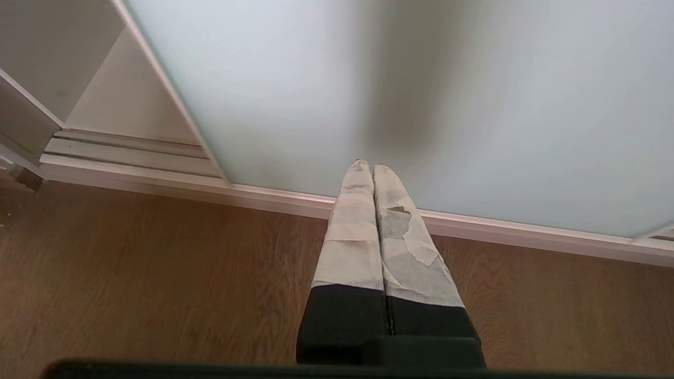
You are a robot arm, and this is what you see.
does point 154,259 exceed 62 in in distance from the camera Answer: No
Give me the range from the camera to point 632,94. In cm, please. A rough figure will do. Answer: 36 cm
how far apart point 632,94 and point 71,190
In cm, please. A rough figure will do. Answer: 104 cm
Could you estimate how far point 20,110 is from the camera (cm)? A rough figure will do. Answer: 70 cm
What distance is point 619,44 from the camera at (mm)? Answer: 307 mm
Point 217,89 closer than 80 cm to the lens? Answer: Yes
